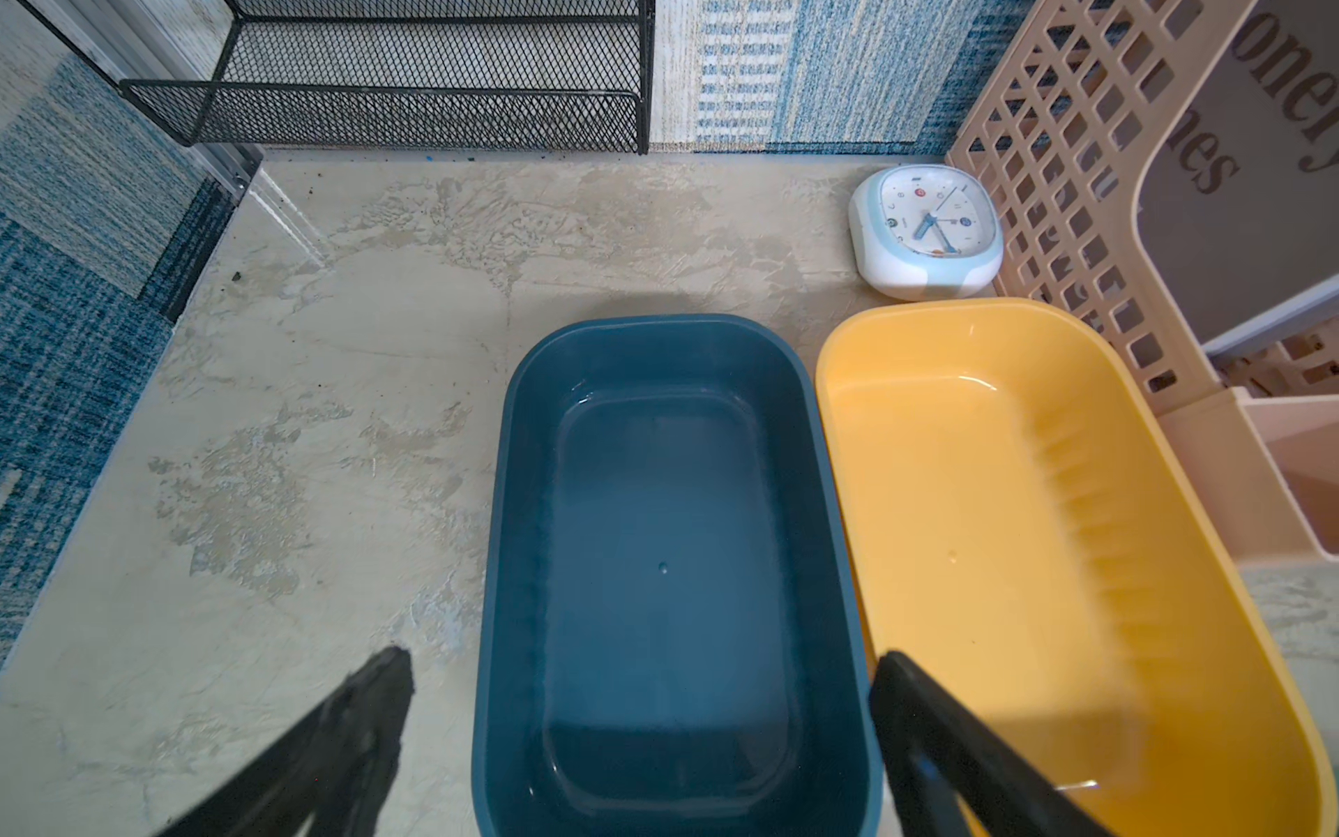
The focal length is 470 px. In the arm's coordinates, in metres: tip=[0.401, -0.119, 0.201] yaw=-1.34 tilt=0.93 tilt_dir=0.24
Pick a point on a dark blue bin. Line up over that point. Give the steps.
Dark blue bin: at (671, 704)
Going straight down, the gripper lands at: (657, 661)
Offset right in the picture ≈ 0.007 m
Offset up in the picture ≈ -0.019 m
Picture right, in the arm's axes = (cos(yaw), sin(yaw)) = (cos(-1.34), sin(-1.34)) = (0.229, -0.973)
Picture up, in the arm's axes = (-sin(yaw), cos(yaw)) = (0.973, 0.229)
Move = offset right × picture right + offset up × picture up = 0.007 × (0.229, -0.973) + (-0.019) × (0.973, 0.229) = (-0.017, -0.011) m
Target = tip + move = (0.401, -0.119) + (-0.017, -0.011) = (0.384, -0.130) m
Length of the move = √((-0.017)² + (-0.011)²) = 0.02025 m
Lined up before the move (within 0.02 m)? 0.02025 ≥ 0.02, so no
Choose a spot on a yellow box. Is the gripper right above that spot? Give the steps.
Yellow box: at (1048, 577)
Going straight down, the gripper lands at: (657, 661)
Offset right in the picture ≈ 0.218 m
Offset up in the picture ≈ 0.038 m
Picture right, in the arm's axes = (cos(yaw), sin(yaw)) = (cos(-1.34), sin(-1.34)) = (0.229, -0.973)
Picture up, in the arm's axes = (-sin(yaw), cos(yaw)) = (0.973, 0.229)
Move = offset right × picture right + offset up × picture up = 0.218 × (0.229, -0.973) + 0.038 × (0.973, 0.229) = (0.087, -0.203) m
Target = tip + move = (0.401, -0.119) + (0.087, -0.203) = (0.488, -0.322) m
Length of the move = √(0.087² + (-0.203)²) = 0.221 m
Lined up (within 0.02 m)? 0.221 ≥ 0.02, so no
